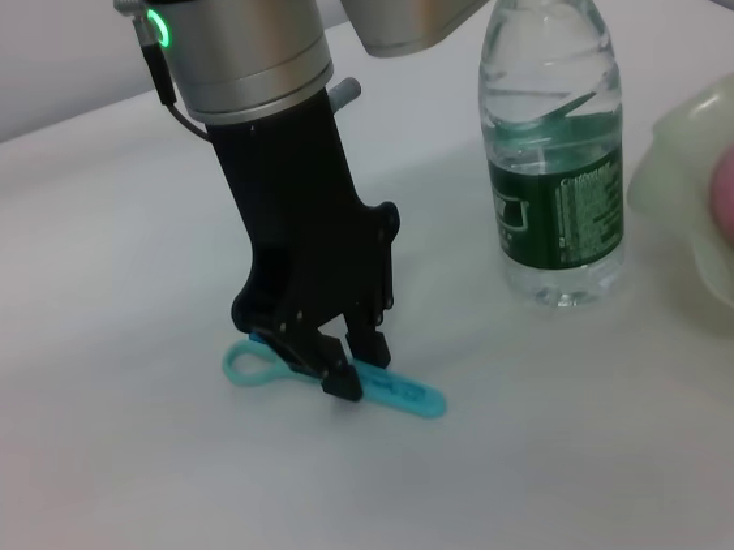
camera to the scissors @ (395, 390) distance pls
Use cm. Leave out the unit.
36.1
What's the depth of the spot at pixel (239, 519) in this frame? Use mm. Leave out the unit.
334
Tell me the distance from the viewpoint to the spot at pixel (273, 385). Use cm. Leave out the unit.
39.2
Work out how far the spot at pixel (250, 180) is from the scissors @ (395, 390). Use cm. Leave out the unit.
12.7
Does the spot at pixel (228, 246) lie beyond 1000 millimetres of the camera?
Nope
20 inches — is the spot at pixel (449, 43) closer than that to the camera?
Nope
